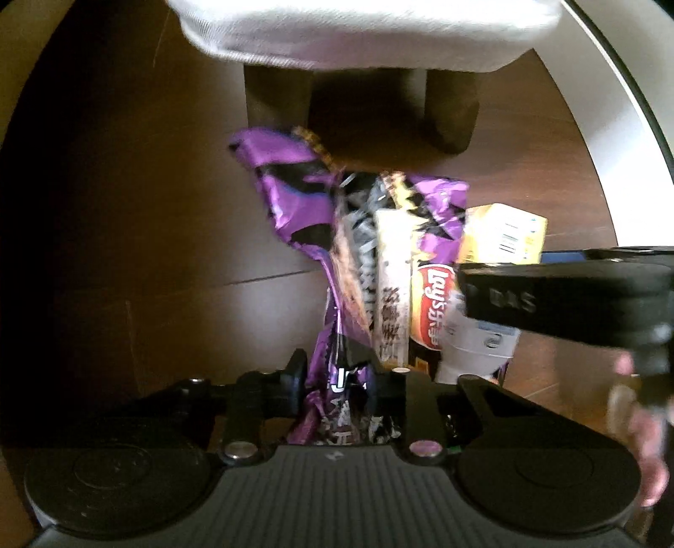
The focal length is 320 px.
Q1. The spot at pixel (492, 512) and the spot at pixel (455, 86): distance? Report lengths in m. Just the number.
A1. 0.239

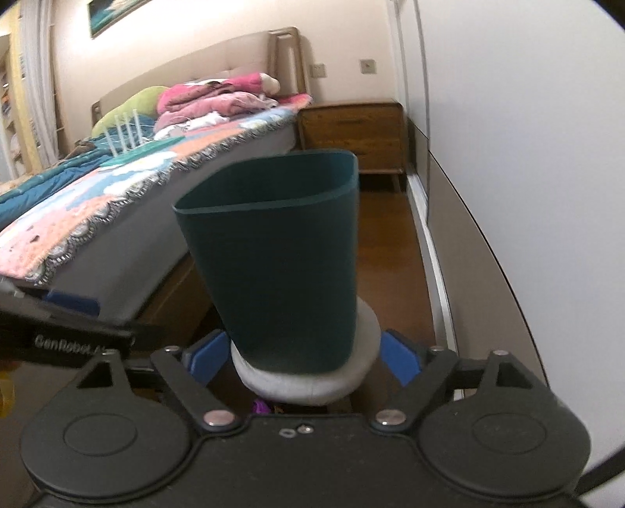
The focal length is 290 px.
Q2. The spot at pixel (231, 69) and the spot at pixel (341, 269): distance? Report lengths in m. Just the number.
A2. 1.577

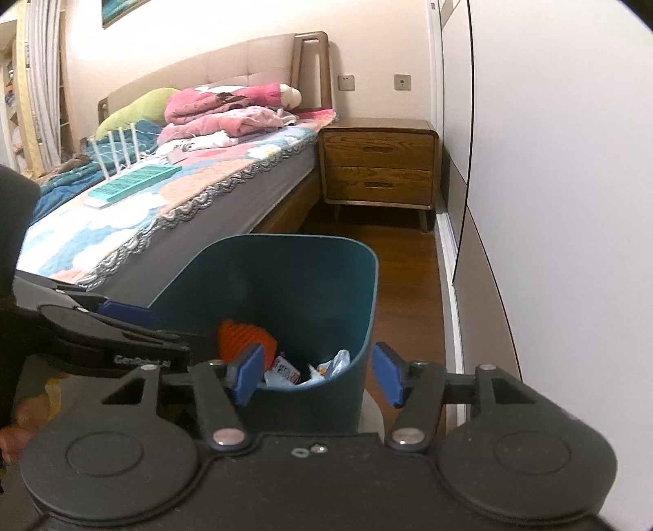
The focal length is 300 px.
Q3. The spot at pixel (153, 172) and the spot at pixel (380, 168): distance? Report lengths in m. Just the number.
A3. 0.862

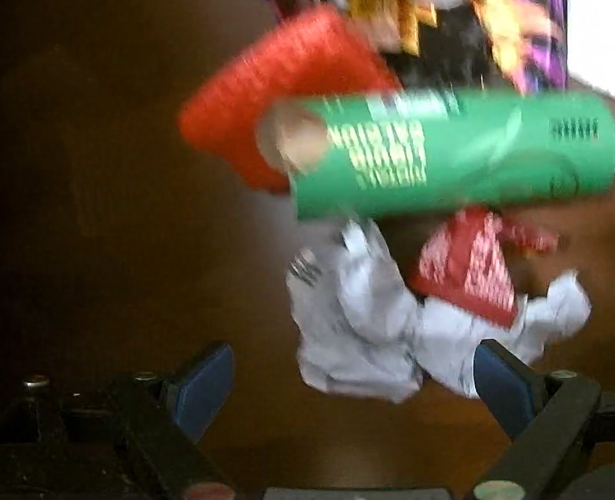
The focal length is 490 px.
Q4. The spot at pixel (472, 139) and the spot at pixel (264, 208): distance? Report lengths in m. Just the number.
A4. 0.115

